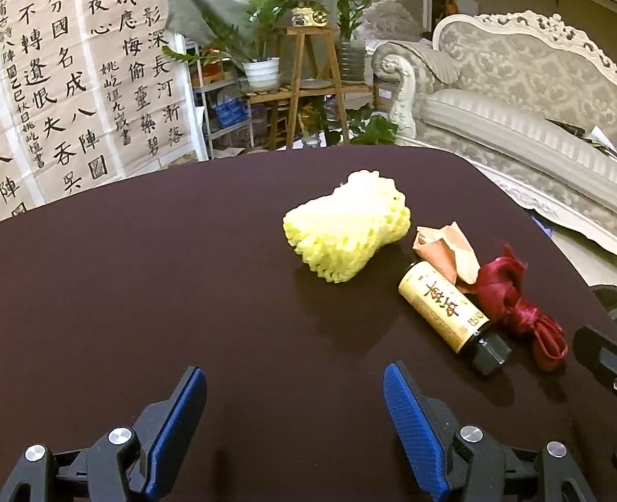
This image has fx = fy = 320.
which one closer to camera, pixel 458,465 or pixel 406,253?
pixel 458,465
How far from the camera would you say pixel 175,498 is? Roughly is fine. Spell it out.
nine centimetres
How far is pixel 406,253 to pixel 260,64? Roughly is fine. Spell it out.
one hundred twenty-two centimetres
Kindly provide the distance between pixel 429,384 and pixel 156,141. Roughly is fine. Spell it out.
one hundred fifteen centimetres
